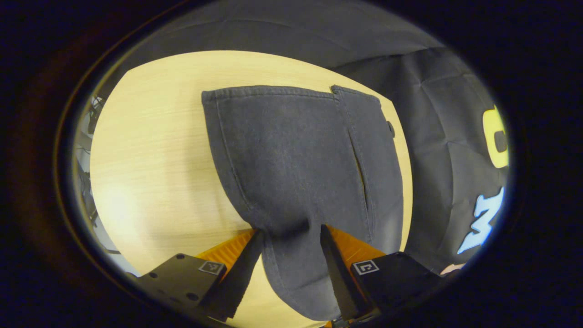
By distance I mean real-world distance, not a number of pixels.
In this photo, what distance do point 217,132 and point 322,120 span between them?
0.139 meters

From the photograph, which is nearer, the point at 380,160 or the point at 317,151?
the point at 317,151

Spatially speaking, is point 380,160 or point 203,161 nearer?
point 203,161

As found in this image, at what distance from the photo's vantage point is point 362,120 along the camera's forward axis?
0.798 feet

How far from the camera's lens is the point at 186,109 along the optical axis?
0.405 feet

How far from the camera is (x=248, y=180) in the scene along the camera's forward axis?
141 millimetres

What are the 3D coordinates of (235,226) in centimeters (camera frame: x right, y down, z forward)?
(-5.8, 7.0, 13.4)

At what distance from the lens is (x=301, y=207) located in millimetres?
160

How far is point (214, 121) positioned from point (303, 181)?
126 millimetres

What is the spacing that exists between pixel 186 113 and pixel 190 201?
109 mm

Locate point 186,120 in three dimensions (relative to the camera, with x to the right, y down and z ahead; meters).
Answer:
(-0.115, -0.059, 0.123)

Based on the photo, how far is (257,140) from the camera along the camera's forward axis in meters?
0.149

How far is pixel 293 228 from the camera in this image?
153mm

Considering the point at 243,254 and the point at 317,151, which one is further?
the point at 317,151

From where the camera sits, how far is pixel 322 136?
18.9 centimetres

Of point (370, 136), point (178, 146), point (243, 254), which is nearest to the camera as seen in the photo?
point (243, 254)

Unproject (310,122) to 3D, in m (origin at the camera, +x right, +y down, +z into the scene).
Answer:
(0.027, -0.067, 0.184)

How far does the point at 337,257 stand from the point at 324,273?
14.3cm

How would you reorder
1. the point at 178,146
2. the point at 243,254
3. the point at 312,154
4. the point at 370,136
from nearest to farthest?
the point at 243,254 → the point at 178,146 → the point at 312,154 → the point at 370,136

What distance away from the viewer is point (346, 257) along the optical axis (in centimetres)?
7.5

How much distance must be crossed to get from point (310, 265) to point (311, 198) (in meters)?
0.110

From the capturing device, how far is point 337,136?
7.93 inches

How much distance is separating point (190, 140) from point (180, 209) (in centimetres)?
8.1
